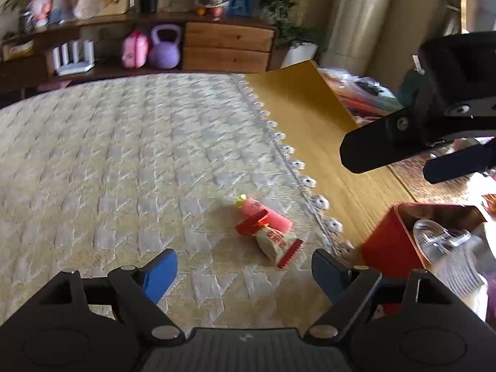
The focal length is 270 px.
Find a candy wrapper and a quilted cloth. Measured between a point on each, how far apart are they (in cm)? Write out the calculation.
Candy wrapper: pixel (280, 247), depth ≈ 24.0 cm
Quilted cloth: pixel (95, 177), depth ≈ 27.9 cm
Gap in the image plane ≈ 21.7 cm
Depth gap = 27.9 − 24.0 = 3.9 cm
Distance = √(gap in the image plane² + depth gap²) = √(21.7² + 3.9²) = 22.0 cm
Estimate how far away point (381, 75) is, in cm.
151.5
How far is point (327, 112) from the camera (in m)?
0.488
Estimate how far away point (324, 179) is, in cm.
34.4
